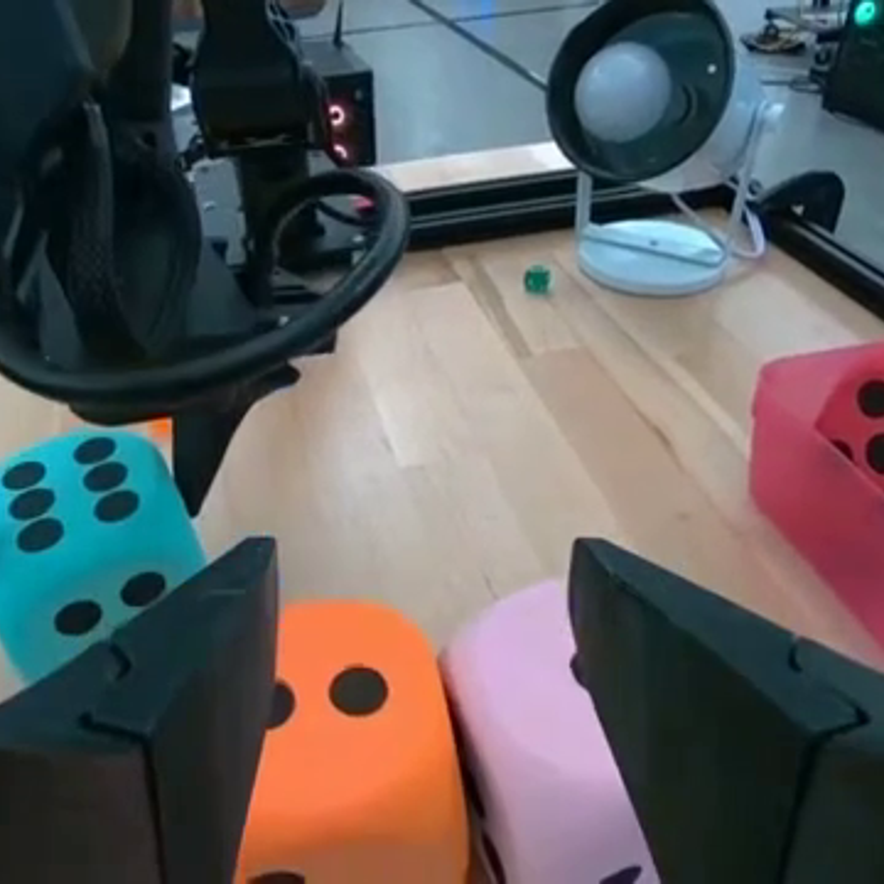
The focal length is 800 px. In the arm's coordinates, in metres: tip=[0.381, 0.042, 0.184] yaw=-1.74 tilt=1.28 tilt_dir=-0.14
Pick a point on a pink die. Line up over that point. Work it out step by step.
Pink die: at (561, 713)
Spot straight below the gripper: below the picture
Offset right in the picture ~ 0.035 m
Offset up in the picture ~ 0.053 m
Picture right, in the arm's axes = (cos(yaw), sin(yaw)) = (cos(-1.74), sin(-1.74)) = (-0.168, -0.986)
Picture up, in the arm's axes = (-sin(yaw), cos(yaw)) = (0.986, -0.168)
Move = offset right * picture right + offset up * picture up = 0.035 * (-0.168, -0.986) + 0.053 * (0.986, -0.168) = (0.046, -0.043) m
Goal = tip + move = (0.381, 0.042) + (0.046, -0.043) = (0.427, -0.001) m
Length of the move = sqrt(0.046**2 + (-0.043)**2) = 0.063 m
Lined up to begin with (within 0.02 m)? 0.063 >= 0.02, so no
